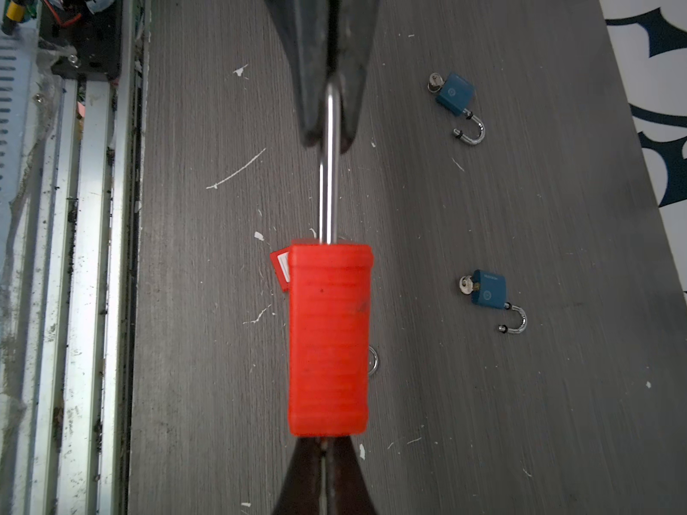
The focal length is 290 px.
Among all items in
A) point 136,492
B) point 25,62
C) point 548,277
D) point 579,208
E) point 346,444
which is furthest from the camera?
point 579,208

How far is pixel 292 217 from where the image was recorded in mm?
319

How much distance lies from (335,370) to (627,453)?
19.58 inches

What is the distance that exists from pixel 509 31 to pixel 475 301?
1.343ft

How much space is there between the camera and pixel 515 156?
0.422 m

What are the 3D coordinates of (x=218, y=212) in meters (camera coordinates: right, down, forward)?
(-0.134, -0.045, 0.299)

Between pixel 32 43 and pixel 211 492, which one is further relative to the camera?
pixel 32 43

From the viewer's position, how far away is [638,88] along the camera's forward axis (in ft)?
1.673

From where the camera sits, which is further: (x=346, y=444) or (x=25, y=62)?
(x=25, y=62)

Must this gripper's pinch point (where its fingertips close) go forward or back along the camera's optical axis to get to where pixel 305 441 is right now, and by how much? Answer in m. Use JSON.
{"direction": "back", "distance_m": 0.018}

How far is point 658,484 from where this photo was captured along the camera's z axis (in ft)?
1.232

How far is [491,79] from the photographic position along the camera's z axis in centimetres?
44.0

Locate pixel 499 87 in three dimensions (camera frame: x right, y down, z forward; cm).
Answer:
(22.5, -23.3, 44.1)

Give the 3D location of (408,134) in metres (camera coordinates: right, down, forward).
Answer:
(0.082, -0.149, 0.381)

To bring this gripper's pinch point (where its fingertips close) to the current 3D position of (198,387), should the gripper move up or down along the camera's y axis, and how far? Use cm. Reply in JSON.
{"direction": "down", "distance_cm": 6.3}

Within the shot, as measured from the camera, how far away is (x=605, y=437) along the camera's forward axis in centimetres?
36.9

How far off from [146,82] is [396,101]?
0.299 metres

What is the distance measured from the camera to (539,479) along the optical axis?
33.5 centimetres

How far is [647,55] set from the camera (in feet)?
1.637

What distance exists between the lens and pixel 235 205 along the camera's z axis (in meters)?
0.305

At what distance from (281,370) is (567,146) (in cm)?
49.9

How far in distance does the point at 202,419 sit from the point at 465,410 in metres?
0.273

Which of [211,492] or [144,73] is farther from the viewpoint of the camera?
[144,73]

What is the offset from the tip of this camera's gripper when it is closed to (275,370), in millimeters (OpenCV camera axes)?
(-61, 54, 189)

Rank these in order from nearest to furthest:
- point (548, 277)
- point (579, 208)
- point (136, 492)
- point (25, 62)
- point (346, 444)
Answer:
point (346, 444) → point (136, 492) → point (25, 62) → point (548, 277) → point (579, 208)

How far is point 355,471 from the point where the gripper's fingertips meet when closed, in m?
0.027

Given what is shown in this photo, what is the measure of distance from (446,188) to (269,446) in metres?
0.339
